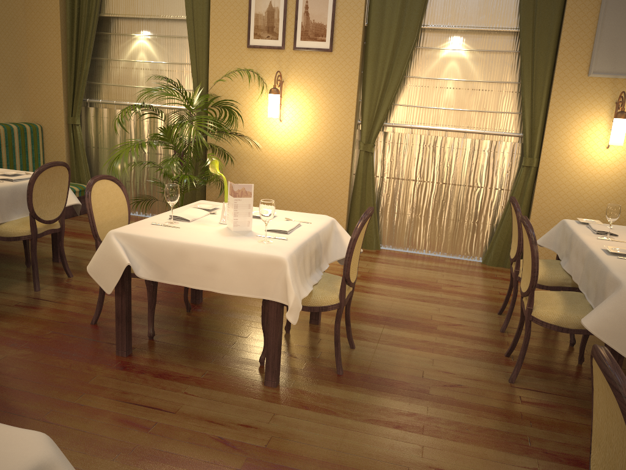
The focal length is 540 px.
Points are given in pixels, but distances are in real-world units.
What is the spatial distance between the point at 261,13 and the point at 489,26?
7.47 ft

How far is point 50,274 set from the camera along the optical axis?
4406mm

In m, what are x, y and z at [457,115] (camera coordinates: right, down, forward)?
(1.48, -1.22, 5.54)

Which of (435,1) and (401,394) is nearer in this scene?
(401,394)

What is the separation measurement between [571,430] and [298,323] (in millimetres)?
1802

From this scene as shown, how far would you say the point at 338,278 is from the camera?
327 centimetres

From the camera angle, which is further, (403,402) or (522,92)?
(522,92)

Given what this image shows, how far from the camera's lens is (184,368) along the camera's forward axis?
3.07 m

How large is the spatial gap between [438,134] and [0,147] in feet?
15.7

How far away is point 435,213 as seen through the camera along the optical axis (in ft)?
18.9

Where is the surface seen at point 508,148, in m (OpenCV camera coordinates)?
(1.97, -0.87, 5.45)

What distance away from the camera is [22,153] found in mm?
6317

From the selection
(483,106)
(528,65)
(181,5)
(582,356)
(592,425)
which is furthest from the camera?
(181,5)

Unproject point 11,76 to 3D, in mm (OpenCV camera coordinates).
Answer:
(-3471, -1829, 6250)

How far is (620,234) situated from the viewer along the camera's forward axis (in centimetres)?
381

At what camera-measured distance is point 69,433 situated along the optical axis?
7.94 ft

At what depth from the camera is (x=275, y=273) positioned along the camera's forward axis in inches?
108

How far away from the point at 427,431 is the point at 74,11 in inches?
235

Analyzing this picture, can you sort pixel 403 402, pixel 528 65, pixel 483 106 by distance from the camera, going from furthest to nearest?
pixel 483 106 > pixel 528 65 > pixel 403 402

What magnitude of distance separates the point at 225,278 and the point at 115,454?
3.10 feet

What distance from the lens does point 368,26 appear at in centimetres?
542

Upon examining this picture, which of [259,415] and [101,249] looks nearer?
[259,415]

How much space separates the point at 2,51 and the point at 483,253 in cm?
575
